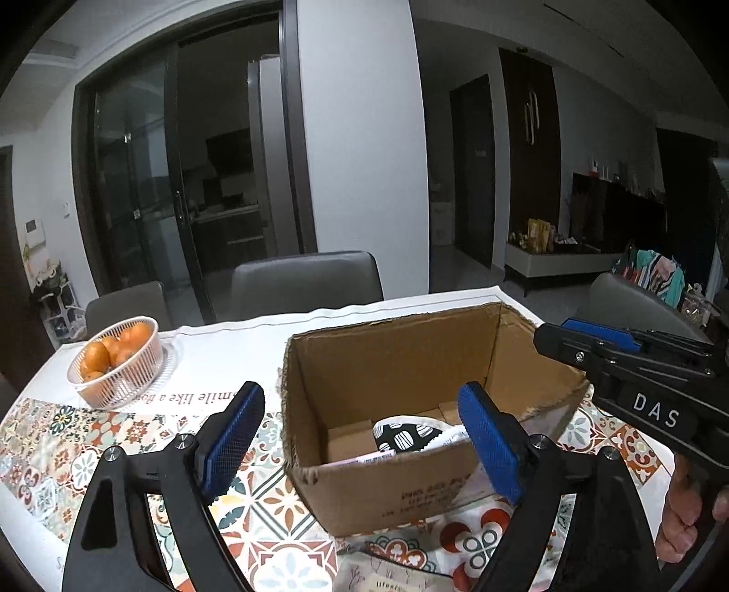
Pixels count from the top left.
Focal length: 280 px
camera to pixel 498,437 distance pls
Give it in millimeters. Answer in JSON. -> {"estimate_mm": 78}
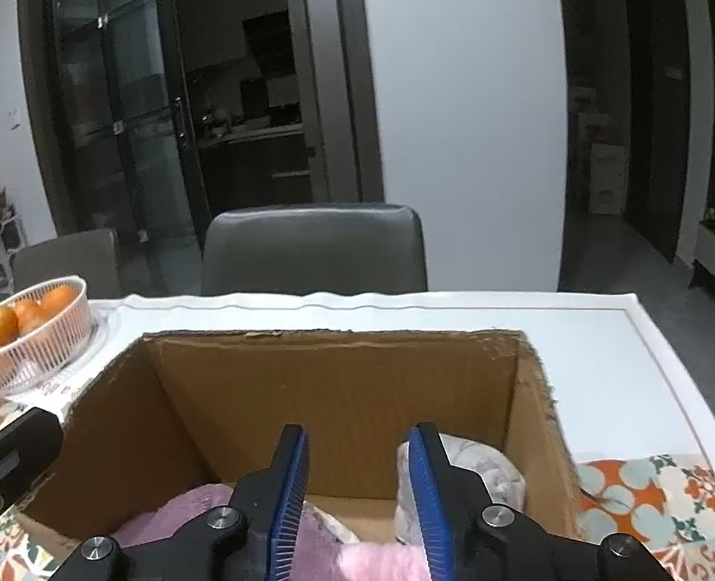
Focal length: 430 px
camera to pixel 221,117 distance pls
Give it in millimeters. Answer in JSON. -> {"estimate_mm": 3540}
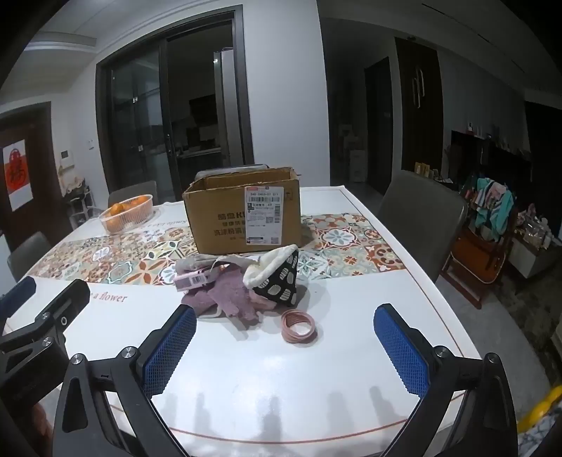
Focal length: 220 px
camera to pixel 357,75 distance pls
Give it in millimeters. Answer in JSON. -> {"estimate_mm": 2789}
